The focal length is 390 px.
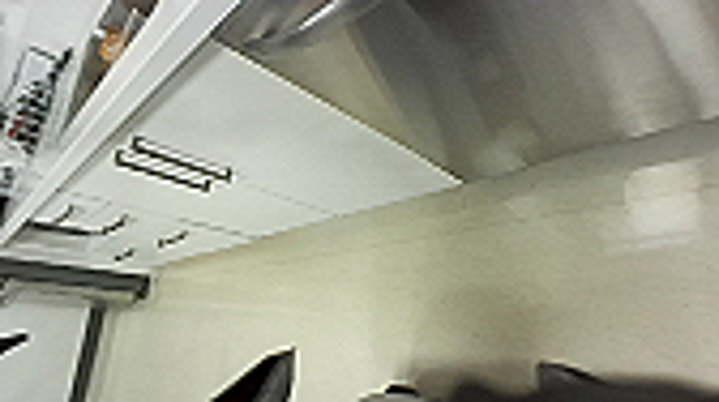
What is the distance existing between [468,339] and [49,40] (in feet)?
5.895

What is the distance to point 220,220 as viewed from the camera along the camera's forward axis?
1.430m

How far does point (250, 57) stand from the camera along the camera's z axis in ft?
1.854

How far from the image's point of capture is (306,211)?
4.253 feet

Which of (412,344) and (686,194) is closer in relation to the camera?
(686,194)

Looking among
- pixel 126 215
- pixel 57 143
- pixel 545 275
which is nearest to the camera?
pixel 545 275

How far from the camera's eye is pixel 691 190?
30.83 inches

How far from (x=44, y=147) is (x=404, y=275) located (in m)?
1.335

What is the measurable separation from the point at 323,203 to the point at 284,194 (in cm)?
12.5

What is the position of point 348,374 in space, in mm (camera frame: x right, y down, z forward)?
(-31, 557, 1238)

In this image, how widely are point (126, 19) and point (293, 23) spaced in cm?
104.7

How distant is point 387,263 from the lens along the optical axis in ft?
4.134

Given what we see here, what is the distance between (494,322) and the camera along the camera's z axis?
974mm

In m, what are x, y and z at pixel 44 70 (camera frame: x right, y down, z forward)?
(-1.250, -0.521, 1.538)

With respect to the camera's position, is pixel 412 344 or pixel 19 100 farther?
pixel 19 100

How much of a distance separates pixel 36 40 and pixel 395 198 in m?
1.483

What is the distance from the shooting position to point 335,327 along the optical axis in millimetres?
1334

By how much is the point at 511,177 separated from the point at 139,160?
953 millimetres

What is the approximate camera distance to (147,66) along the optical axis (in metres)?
0.565

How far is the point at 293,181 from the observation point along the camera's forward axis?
1.054 metres

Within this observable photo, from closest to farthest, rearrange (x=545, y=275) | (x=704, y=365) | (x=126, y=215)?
(x=704, y=365) → (x=545, y=275) → (x=126, y=215)

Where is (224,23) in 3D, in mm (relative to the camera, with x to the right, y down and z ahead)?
(-168, -223, 485)

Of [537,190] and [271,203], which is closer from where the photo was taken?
[537,190]
